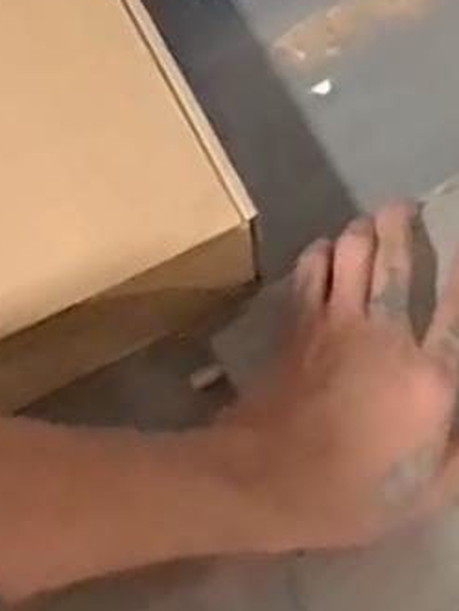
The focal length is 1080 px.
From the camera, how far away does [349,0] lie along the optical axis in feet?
1.873

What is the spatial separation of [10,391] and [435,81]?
264 millimetres

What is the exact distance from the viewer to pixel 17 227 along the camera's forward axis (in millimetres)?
437

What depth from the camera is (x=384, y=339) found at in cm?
45.6

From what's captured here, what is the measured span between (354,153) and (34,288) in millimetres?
191

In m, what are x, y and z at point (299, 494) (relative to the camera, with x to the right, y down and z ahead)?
(0.027, 0.073, 0.426)

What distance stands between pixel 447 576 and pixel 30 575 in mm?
184

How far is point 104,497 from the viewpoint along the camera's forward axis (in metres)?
0.393

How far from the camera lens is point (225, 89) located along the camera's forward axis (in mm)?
550

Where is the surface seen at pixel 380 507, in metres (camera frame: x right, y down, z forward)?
(0.060, 0.080, 0.433)

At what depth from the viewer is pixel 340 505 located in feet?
1.407

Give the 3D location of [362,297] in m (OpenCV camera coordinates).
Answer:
(0.058, -0.004, 0.468)

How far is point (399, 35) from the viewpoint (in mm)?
564

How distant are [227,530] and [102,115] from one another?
0.579 feet

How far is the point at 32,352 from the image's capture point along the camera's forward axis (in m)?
0.472

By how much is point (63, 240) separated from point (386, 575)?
0.194 m

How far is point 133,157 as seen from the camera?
17.47 inches
